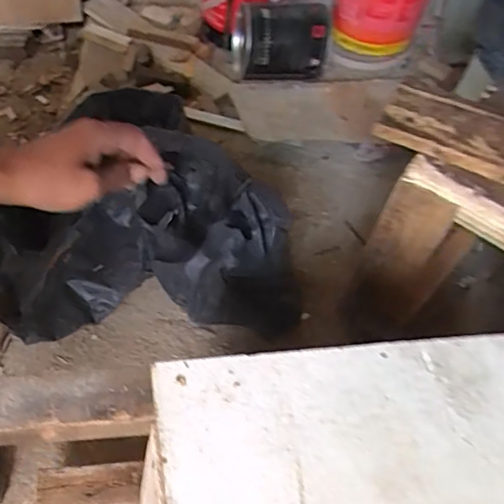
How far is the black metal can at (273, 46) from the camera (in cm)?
83.6
